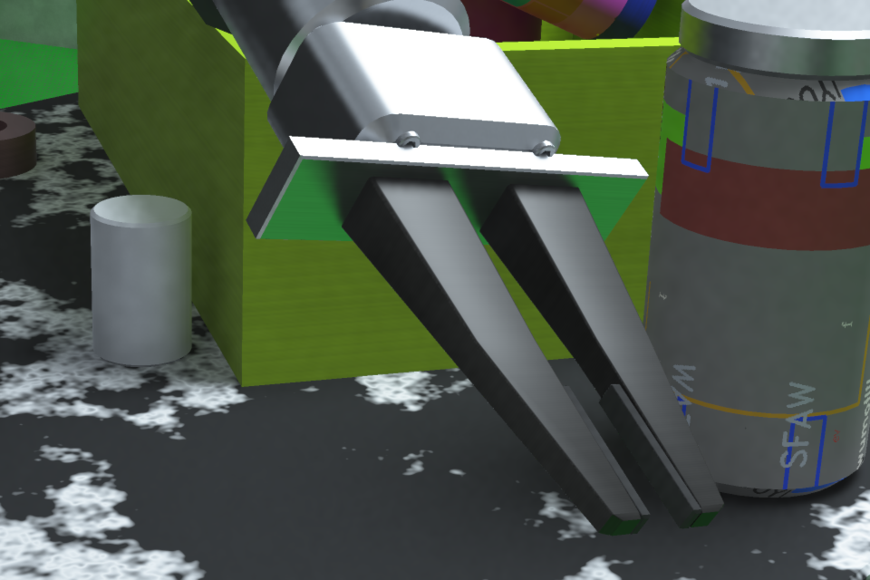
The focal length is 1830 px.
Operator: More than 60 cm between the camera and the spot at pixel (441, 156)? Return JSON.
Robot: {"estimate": false}
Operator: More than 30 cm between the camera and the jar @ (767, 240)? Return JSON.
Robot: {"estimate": true}
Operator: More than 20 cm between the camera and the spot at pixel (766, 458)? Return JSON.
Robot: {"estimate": true}
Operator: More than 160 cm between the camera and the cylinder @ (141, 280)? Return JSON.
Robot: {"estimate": false}
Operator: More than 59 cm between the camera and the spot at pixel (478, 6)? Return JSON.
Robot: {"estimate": true}
